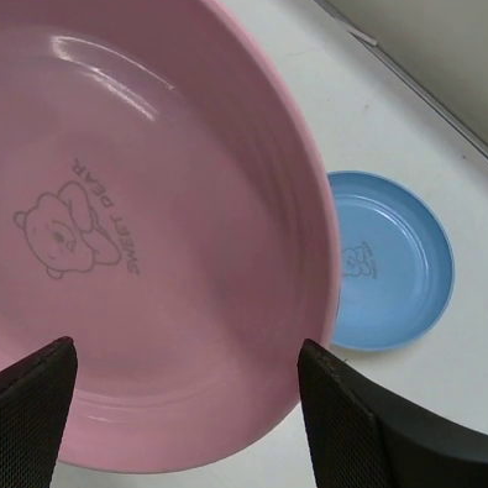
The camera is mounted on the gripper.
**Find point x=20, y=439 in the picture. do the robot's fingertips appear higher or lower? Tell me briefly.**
In the picture, the robot's fingertips appear higher than point x=20, y=439.

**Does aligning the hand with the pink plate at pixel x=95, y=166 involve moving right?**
No.

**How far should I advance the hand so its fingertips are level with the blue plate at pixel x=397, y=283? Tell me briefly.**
Still 10.2 in.

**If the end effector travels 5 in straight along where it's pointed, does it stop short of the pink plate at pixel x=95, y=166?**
No.

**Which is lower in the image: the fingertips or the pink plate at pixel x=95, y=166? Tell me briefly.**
The fingertips are lower in the image.

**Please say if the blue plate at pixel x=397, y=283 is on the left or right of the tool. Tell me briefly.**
The blue plate at pixel x=397, y=283? right.

